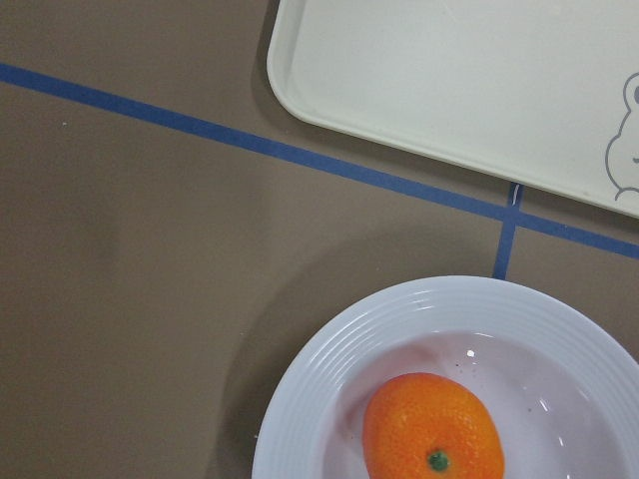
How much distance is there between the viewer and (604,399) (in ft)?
0.882

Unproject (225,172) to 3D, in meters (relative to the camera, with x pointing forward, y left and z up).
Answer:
(0.285, 0.058, 0.043)

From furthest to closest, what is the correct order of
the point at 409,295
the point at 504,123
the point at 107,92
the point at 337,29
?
the point at 504,123 → the point at 337,29 → the point at 107,92 → the point at 409,295

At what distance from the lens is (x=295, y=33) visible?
0.959 feet

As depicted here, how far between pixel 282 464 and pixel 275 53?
0.234m

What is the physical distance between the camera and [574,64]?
1.094 ft

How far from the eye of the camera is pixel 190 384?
0.904ft

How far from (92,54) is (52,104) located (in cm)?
3.7

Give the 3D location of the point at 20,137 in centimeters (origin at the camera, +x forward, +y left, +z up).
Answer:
(26.3, 17.0, 6.0)

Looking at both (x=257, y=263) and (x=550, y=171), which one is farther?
(x=550, y=171)

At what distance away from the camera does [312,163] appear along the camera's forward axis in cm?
29.5

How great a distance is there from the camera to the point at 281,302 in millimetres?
288

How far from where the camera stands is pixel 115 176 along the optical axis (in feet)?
0.894

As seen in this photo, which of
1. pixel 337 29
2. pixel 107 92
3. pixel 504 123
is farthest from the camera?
pixel 504 123

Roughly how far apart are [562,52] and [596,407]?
0.241m

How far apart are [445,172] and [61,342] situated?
0.850ft

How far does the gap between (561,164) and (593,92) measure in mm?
62

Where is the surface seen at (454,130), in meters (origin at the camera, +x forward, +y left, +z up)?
(0.312, -0.091, 0.075)

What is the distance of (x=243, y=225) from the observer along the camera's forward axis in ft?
0.937

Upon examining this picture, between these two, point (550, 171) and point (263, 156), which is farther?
point (550, 171)

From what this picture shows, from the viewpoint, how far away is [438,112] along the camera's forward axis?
0.311m

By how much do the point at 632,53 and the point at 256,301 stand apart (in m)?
0.332

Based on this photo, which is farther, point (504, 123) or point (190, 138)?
point (504, 123)
